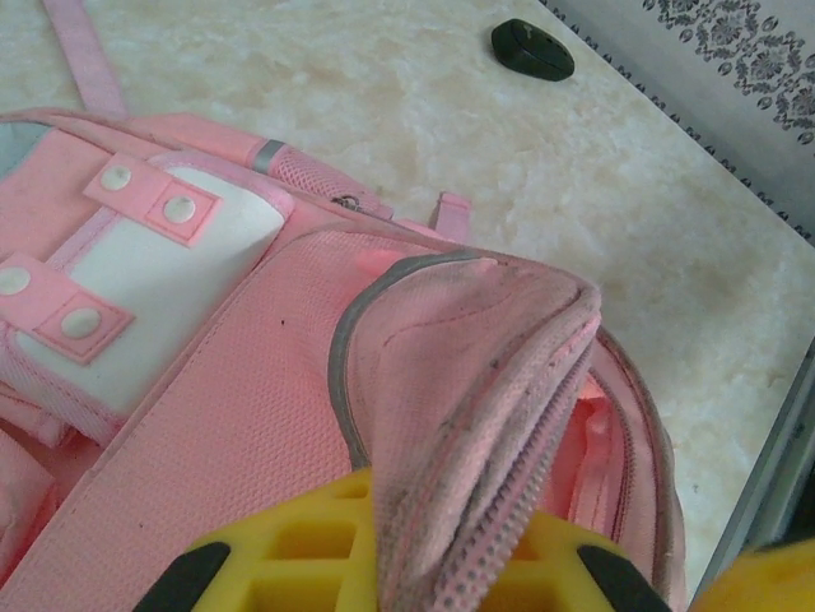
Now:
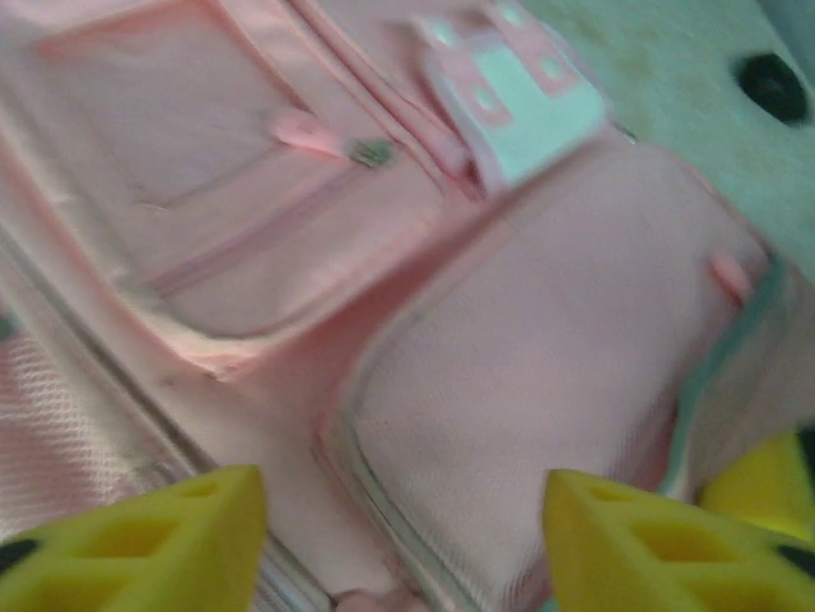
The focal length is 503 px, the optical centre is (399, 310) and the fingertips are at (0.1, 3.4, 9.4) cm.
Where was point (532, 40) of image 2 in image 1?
[144, 191]
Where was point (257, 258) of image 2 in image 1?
out of view
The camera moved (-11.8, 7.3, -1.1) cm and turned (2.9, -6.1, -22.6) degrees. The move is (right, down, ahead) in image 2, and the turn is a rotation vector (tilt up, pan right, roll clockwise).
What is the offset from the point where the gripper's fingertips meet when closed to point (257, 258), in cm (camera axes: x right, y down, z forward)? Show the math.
Match in image 1: out of view, so can't triangulate
Depth by eye ≈ 16.1 cm
Right of the camera = (x - centre x) · depth / focal length = (257 - 399) · 16.1 / 503 = -4.5 cm
Down from the camera = (y - centre y) · depth / focal length = (258 - 310) · 16.1 / 503 = -1.7 cm
Offset = (right, down, depth) - fingertips = (-4.5, -1.7, 16.1) - (0.1, 3.4, 9.4) = (-4.6, -5.1, 6.7) cm
Would closing now pinch that exact spot? no
